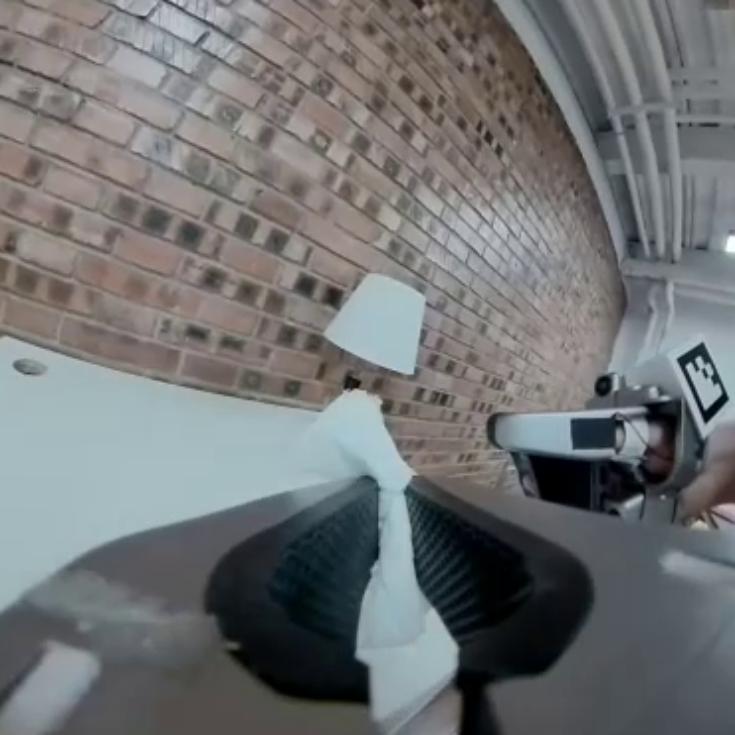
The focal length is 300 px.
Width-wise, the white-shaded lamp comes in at 169 millimeters.
